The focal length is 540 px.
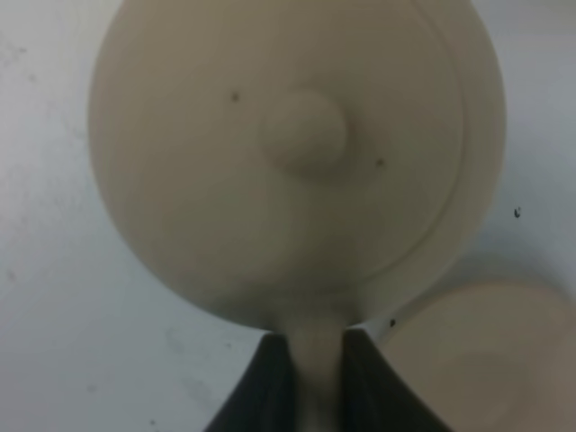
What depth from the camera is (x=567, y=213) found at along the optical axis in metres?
0.231

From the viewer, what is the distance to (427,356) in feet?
0.726

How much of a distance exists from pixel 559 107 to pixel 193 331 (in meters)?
0.174

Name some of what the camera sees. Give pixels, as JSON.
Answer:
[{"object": "knobbed lid", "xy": [304, 130]}]

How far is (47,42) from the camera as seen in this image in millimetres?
184

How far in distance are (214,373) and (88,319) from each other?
0.188 ft

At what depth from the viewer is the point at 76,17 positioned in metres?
0.183

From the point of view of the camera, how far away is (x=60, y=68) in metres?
0.187

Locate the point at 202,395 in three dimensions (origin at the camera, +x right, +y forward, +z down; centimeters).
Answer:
(-3.6, 23.3, 7.5)

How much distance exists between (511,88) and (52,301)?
0.642 feet

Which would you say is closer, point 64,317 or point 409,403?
point 409,403

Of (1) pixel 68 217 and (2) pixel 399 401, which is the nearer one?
(2) pixel 399 401

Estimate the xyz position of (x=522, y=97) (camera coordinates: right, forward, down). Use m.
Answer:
(0.094, 0.217, -0.048)

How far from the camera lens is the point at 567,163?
0.738 ft

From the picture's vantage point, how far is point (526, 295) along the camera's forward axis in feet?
0.732

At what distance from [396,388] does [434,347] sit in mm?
139

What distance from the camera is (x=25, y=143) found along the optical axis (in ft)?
0.624
